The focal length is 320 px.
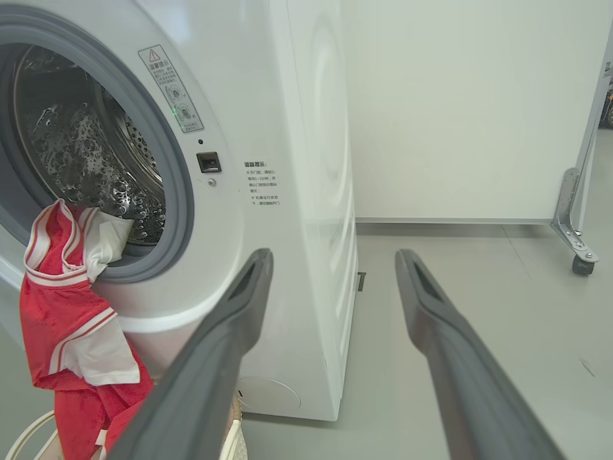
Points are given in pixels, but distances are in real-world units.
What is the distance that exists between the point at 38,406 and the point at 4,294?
299 mm

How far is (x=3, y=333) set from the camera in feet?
2.724

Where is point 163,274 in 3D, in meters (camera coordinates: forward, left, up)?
(0.420, 0.193, -0.059)

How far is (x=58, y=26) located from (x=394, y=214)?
0.843m

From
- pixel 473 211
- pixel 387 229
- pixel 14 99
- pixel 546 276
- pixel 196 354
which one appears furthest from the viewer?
pixel 387 229

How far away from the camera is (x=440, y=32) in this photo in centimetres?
73.2

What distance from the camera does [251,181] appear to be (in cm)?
31.0

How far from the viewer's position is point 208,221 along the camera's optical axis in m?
0.364

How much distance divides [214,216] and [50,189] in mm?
336

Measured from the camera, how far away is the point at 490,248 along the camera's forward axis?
2.990 ft

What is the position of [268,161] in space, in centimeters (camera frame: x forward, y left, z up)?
(29.8, 3.7, 6.4)

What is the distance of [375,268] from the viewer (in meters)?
0.904

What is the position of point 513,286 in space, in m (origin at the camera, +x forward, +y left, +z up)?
(0.758, -0.524, -0.142)

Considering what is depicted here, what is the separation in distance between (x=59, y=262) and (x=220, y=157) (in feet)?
0.898

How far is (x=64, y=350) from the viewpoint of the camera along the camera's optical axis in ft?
1.383

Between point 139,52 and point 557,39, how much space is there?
0.858m

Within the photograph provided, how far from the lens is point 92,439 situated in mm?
457

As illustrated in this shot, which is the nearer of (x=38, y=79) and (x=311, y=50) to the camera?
(x=311, y=50)

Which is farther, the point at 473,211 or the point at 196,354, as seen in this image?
the point at 473,211

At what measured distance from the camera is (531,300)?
0.707 metres

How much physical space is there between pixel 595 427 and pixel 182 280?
0.685m

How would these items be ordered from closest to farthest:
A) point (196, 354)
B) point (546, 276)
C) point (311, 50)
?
1. point (196, 354)
2. point (311, 50)
3. point (546, 276)

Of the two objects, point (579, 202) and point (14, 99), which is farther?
point (579, 202)
